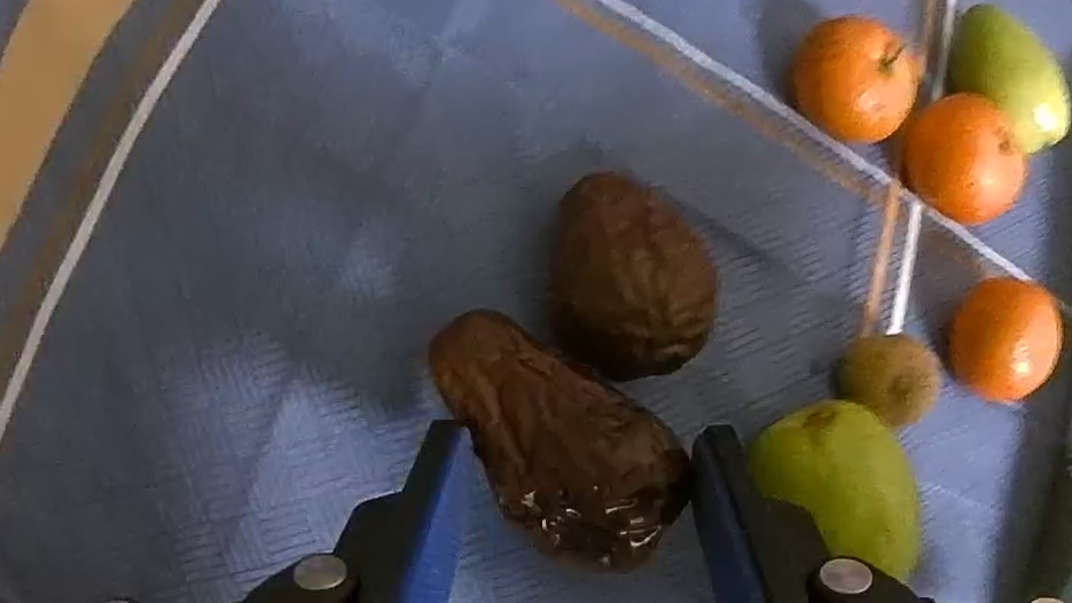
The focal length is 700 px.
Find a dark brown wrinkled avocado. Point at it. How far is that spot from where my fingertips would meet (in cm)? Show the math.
Where the fingertips would meet: at (570, 435), depth ≈ 13.1 cm
Dark brown wrinkled avocado: at (584, 469), depth ≈ 11.6 cm
Ahead = object depth - fingertip depth = 11.6 - 13.1 = -1.5 cm
Right of the fingertips ≈ 0.2 cm
Down from the fingertips ≈ 0.2 cm
Straight-line distance = √(ahead² + right² + down²) = √((-1.5)² + 0.2² + 0.2²) = 1.5 cm
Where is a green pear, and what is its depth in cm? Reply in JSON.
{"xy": [998, 60], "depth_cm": 18.5}
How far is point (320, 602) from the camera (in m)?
0.071
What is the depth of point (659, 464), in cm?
11.8
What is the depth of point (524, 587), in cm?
13.8
